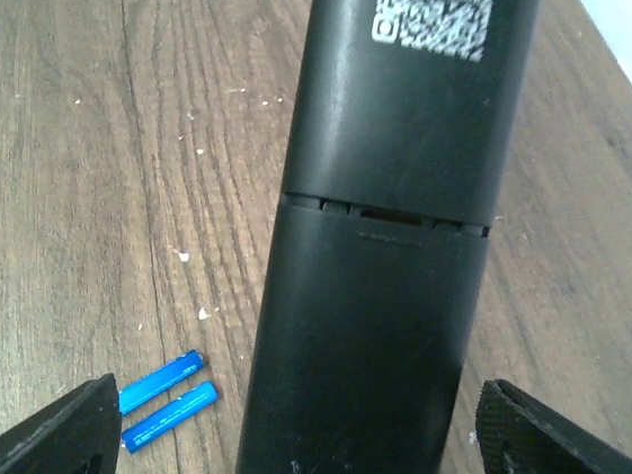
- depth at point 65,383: 7.5 in
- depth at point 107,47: 10.7 in
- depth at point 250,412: 3.2 in
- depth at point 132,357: 8.0 in
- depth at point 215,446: 7.8 in
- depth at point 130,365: 7.9 in
